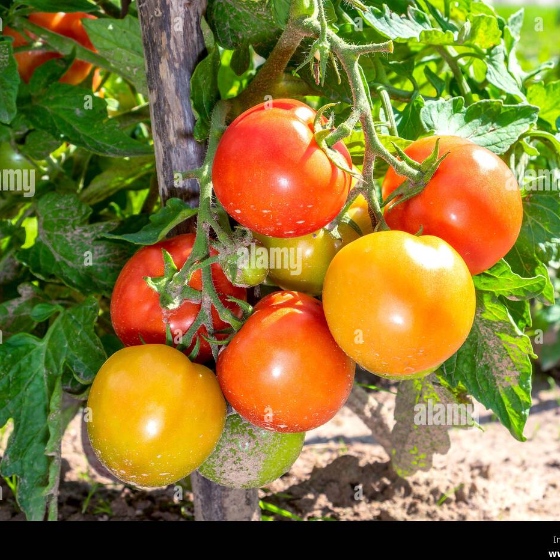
Measured end to end, the red tomato near (462, 202) is approximately 7.0 centimetres.
The maximum extent of the cluster of tomatoes near (297, 327) is roughly 24.4 centimetres.
The true width of the tomato near (398, 301) is 7.0 centimetres.
